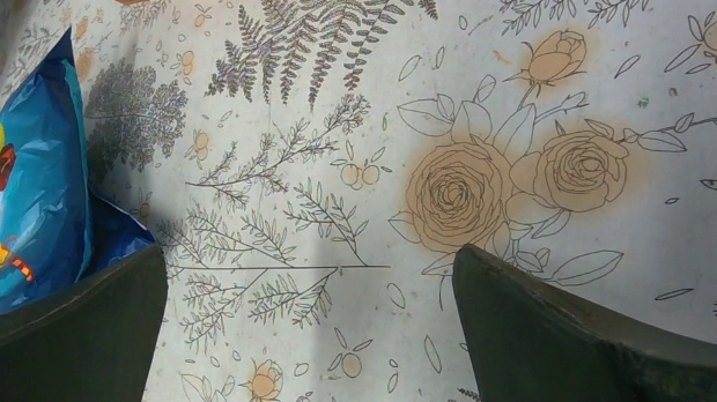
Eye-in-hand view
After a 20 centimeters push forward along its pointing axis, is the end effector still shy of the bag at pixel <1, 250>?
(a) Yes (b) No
(b)
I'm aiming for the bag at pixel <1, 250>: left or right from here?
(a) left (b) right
(a)
